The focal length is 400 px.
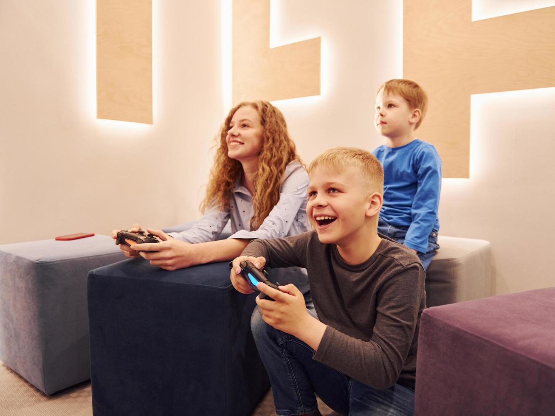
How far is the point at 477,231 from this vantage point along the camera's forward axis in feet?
6.65

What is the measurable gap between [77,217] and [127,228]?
0.33 m

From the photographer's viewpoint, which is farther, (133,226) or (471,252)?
(471,252)

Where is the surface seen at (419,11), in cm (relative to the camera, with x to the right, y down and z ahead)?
(77, -107, 214)

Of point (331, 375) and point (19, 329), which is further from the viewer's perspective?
point (19, 329)

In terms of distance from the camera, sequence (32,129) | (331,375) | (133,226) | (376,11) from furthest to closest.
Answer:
(376,11) → (32,129) → (133,226) → (331,375)

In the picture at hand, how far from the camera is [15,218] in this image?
188cm

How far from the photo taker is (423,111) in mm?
1789

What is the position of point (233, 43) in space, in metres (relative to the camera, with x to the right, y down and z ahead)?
(-0.32, -1.22, 2.95)

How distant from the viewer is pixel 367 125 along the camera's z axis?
236 cm

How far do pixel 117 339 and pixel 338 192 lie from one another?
0.75 m

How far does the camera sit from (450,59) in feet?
6.72

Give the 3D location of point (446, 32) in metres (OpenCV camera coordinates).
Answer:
(0.88, -0.92, 2.05)

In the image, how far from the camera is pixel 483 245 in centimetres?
185

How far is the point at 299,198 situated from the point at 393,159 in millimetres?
577

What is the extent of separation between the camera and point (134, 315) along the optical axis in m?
1.11

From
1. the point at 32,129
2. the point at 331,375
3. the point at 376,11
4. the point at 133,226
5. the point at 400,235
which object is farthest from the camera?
the point at 376,11

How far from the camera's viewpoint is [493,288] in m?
2.00

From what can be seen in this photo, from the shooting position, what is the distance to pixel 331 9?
247 cm

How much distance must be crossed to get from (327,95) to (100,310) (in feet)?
6.18

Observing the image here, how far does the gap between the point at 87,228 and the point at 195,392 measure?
141cm

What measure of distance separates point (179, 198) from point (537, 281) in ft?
7.01

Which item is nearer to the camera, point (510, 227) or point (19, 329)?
point (19, 329)
